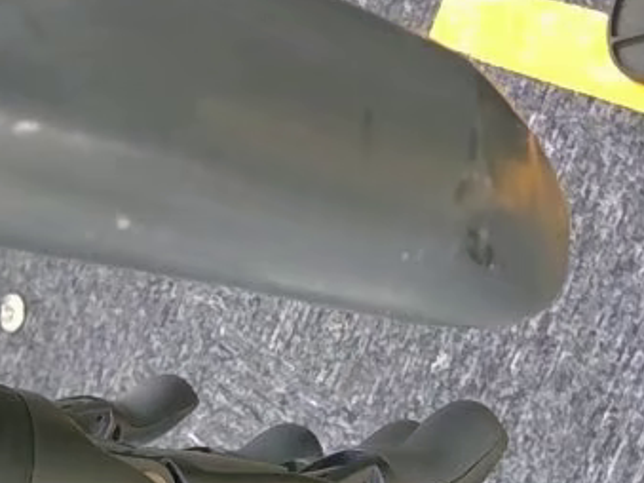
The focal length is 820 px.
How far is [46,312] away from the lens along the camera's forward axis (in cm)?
114.3

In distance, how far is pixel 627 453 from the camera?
26.79 inches

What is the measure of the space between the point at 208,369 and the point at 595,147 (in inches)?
19.47

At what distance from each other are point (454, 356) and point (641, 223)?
206 millimetres

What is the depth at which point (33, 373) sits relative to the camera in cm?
115.4

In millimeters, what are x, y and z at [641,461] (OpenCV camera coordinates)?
(256, 177, 674)

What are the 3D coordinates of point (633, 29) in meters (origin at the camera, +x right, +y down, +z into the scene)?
(0.251, -0.172, 0.670)

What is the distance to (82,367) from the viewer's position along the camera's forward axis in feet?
3.573

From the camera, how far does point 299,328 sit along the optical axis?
88.1 centimetres

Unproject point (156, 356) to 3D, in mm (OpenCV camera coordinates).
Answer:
(-205, 141, 1001)

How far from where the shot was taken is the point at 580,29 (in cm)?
72.7

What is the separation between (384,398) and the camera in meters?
0.817

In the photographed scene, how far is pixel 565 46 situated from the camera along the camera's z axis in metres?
0.734

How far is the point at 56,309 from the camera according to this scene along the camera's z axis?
44.57 inches
